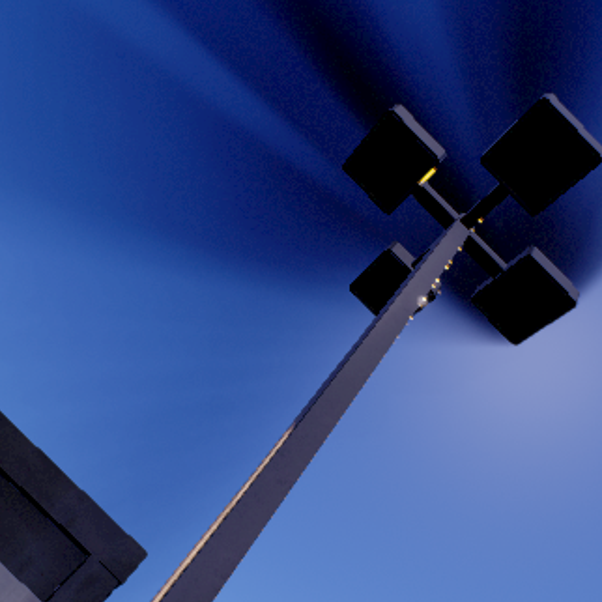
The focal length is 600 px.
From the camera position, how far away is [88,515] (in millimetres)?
13165

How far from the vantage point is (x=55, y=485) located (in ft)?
43.2

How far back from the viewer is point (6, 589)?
1134cm

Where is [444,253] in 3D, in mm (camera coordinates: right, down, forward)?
(1174, -321, 5367)

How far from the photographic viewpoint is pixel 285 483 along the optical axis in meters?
2.86

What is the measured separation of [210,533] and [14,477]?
40.6 ft

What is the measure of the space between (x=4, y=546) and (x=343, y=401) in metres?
11.8

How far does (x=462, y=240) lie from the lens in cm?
574

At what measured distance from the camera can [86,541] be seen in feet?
41.8

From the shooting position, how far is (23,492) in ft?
41.9

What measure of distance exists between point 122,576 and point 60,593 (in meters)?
1.47

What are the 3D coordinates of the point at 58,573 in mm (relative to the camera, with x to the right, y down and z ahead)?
(-5501, 6183, 12169)

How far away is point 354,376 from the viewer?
12.1ft

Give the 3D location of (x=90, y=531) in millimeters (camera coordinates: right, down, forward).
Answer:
(-4987, 5490, 12939)

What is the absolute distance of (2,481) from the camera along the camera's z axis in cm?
1276
